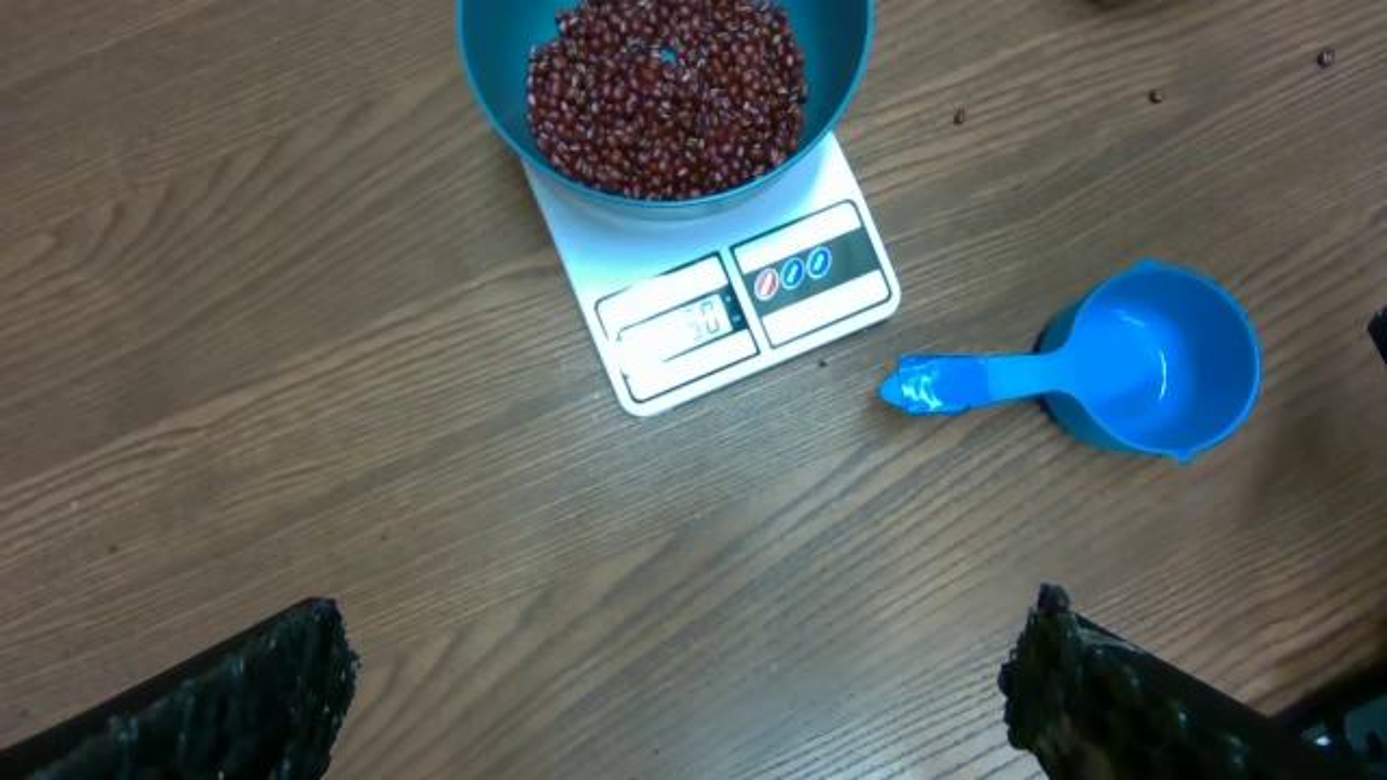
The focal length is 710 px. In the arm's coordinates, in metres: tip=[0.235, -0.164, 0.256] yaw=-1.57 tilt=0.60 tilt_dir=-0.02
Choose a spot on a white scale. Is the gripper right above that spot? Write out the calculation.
White scale: pixel (716, 293)
Where the gripper would land: (685, 535)
Error right in the image ≈ 0.013 m
Error up in the image ≈ 0.120 m
Image right, in the arm's axes = (cos(yaw), sin(yaw)) = (cos(-1.57), sin(-1.57)) = (0.001, -1.000)
Image up, in the arm's axes = (-sin(yaw), cos(yaw)) = (1.000, 0.001)
Move = error right × image right + error up × image up = 0.013 × (0.001, -1.000) + 0.120 × (1.000, 0.001) = (0.120, -0.013) m
Goal = tip + move = (0.235, -0.164) + (0.120, -0.013) = (0.355, -0.177) m
Distance to move = √(0.120² + (-0.013)²) = 0.121 m
Lined up (within 0.02 m)? 0.121 ≥ 0.02, so no
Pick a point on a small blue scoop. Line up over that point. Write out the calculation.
Small blue scoop: pixel (1143, 369)
Where the gripper would land: (685, 535)
Error right in the image ≈ 0.238 m
Error up in the image ≈ 0.088 m
Image right, in the arm's axes = (cos(yaw), sin(yaw)) = (cos(-1.57), sin(-1.57)) = (0.001, -1.000)
Image up, in the arm's axes = (-sin(yaw), cos(yaw)) = (1.000, 0.001)
Move = error right × image right + error up × image up = 0.238 × (0.001, -1.000) + 0.088 × (1.000, 0.001) = (0.088, -0.238) m
Goal = tip + move = (0.235, -0.164) + (0.088, -0.238) = (0.323, -0.402) m
Distance to move = √(0.088² + (-0.238)²) = 0.254 m
Lined up before the move (within 0.02 m)? 0.254 ≥ 0.02, so no
